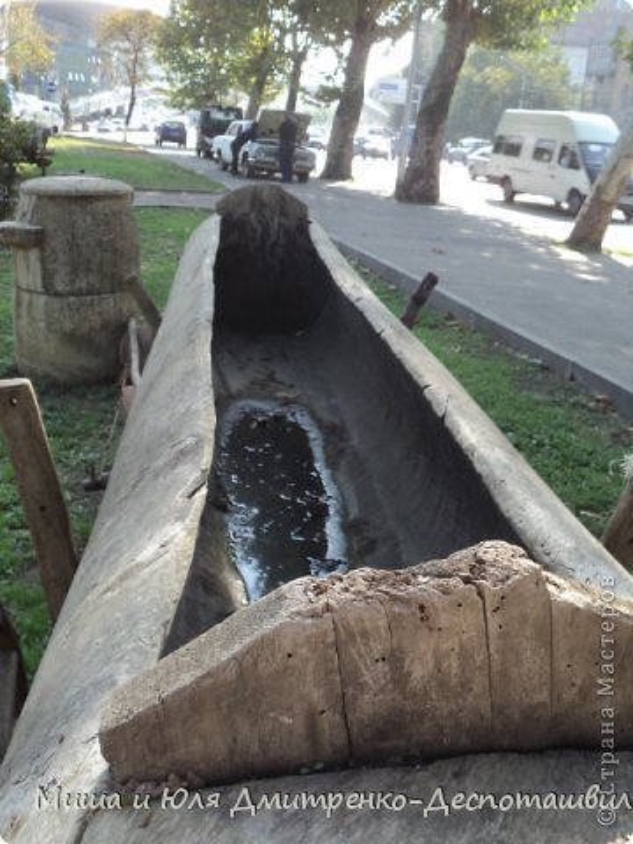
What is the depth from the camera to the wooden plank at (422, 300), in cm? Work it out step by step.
Edges: (434, 272), (404, 324)
Actual size across the line of sight ≈ 39.1 cm
Size in pixels = √((434 - 404)² + (324 - 272)²) = 60 px
Focal length ≈ 960 px
Depth = focal length · actual size / size in pixels = 960 · 39.1 / 60 = 625.6 cm
